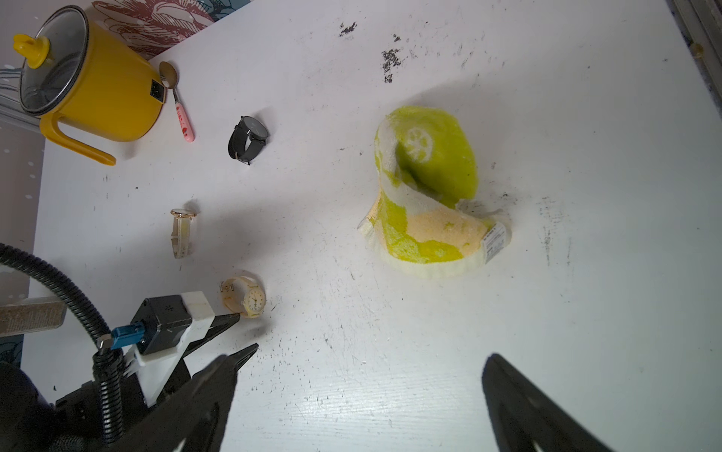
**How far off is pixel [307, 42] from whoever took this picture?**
39.9 cm

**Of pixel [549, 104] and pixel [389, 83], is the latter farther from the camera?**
yes

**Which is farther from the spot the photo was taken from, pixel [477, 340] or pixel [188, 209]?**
pixel [188, 209]

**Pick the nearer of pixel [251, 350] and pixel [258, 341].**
pixel [251, 350]

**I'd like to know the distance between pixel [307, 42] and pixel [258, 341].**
42.4 cm

